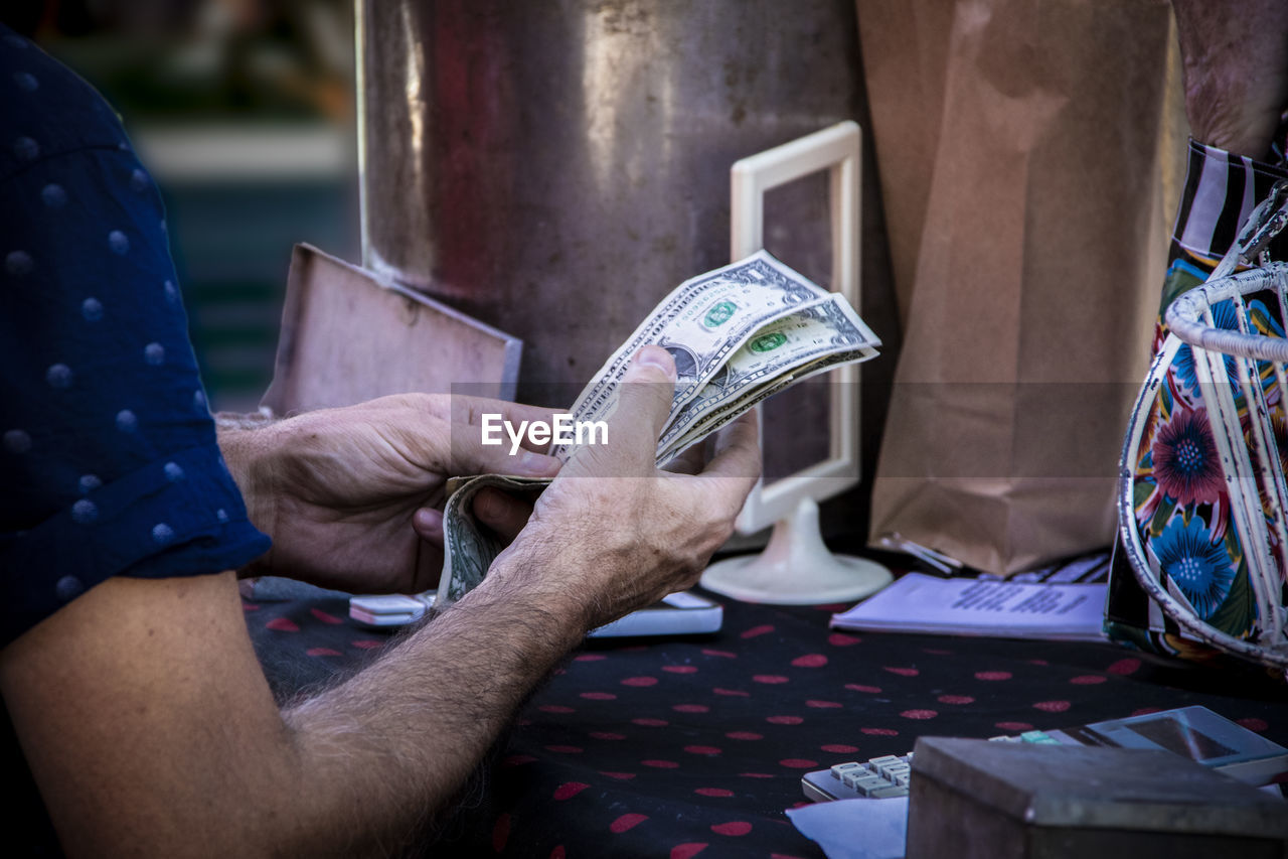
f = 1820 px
Q1. What's the distance from my viewpoint to the spot at <84, 282> in millimeters?
A1. Approx. 422 mm.

Q2. I'd like to know which is nearer the camera: the white frame stand @ <837, 473> or the one dollar bill @ <712, 382>.
A2. The one dollar bill.

Q3. I need to know: is the spot at <692, 107> over 1000 mm from the camera? Reply YES or NO.
A3. NO.

Q4. If you stretched a string from the white frame stand @ <837, 473> straight to the one dollar bill @ <712, 382>, how long would it be in millimeters?
A4. Approx. 217 mm.

